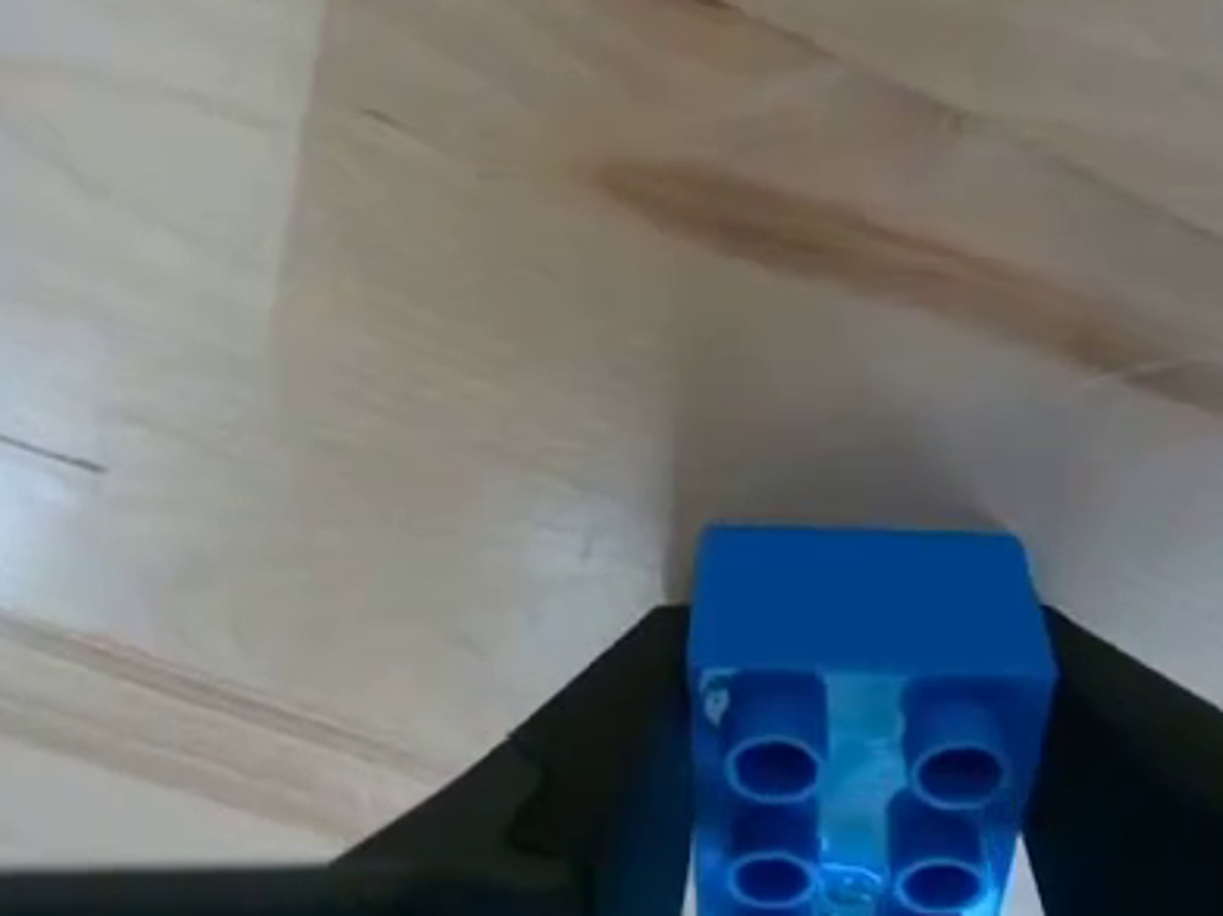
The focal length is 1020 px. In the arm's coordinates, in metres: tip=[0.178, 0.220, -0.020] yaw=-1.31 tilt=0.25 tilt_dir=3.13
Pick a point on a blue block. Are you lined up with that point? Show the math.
Blue block: pixel (867, 773)
Where the gripper would land: (858, 642)
Offset right in the picture ~ 0.000 m
Offset up in the picture ~ 0.005 m (as if seen from straight overhead; perspective puts the point's pixel below the landing spot)
Picture right, in the arm's axes = (cos(yaw), sin(yaw)) = (cos(-1.31), sin(-1.31)) = (0.258, -0.966)
Picture up, in the arm's axes = (-sin(yaw), cos(yaw)) = (0.966, 0.258)
Move = offset right * picture right + offset up * picture up = 0.000 * (0.258, -0.966) + 0.005 * (0.966, 0.258) = (0.005, 0.001) m
Target = tip + move = (0.178, 0.220) + (0.005, 0.001) = (0.183, 0.221) m
Distance to move = sqrt(0.005**2 + 0.001**2) = 0.005 m
Lined up (within 0.02 m)? 0.005 < 0.02, so yes
